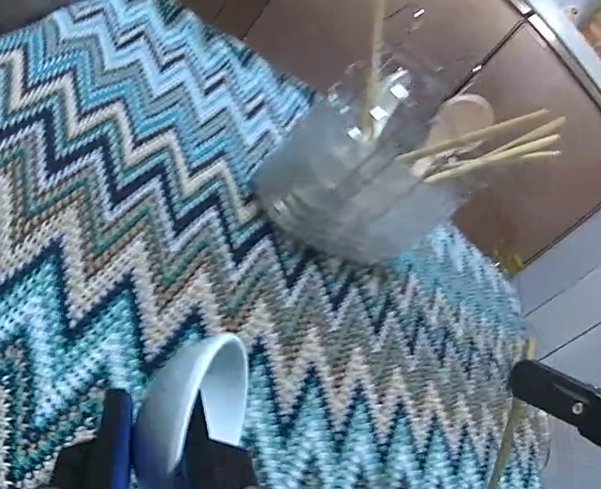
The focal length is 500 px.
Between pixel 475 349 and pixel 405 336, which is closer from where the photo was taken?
pixel 405 336

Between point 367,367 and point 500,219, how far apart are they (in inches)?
38.71

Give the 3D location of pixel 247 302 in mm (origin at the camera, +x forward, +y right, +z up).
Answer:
(289, -31, -34)

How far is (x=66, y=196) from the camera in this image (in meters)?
0.245

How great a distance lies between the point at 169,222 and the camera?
0.284 meters

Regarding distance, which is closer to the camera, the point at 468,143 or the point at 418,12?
the point at 468,143

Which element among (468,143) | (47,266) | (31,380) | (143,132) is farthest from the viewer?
(468,143)

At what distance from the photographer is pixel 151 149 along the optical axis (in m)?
0.313

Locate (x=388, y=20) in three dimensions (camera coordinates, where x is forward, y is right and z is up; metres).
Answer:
(1.020, 0.220, 0.482)

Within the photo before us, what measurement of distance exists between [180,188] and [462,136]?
8.33 inches

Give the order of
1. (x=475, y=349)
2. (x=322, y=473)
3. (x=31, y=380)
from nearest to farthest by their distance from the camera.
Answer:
(x=31, y=380) → (x=322, y=473) → (x=475, y=349)

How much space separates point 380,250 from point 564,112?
88.5cm

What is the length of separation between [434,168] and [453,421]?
18.9 cm

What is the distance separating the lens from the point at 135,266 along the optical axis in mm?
250

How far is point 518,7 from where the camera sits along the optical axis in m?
0.918

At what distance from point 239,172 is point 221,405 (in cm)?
25.6

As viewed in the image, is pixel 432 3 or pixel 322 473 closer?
pixel 322 473

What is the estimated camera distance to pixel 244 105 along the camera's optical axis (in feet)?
1.412

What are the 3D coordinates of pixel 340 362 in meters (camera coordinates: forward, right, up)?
(0.314, 0.028, -0.074)

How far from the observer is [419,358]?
0.379 meters

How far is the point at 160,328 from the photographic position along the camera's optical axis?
238mm

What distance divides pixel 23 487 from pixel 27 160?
0.573 ft

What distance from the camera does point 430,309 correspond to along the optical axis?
1.420 ft
